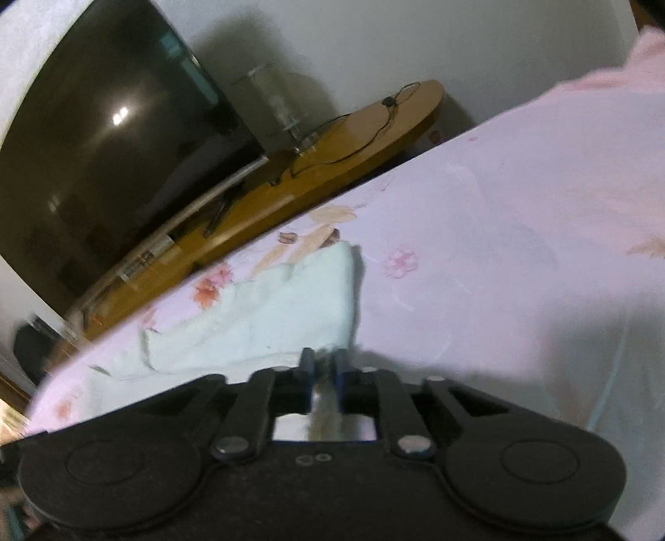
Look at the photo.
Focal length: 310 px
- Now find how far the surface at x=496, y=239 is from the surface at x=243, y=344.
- 6.9 inches
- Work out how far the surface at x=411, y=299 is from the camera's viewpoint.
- 6.9 inches
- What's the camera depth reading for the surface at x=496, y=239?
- 6.7 inches
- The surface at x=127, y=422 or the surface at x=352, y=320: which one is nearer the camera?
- the surface at x=127, y=422
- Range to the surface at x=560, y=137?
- 7.7 inches
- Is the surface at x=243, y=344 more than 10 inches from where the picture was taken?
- no
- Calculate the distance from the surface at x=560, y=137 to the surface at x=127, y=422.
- 12.7 inches
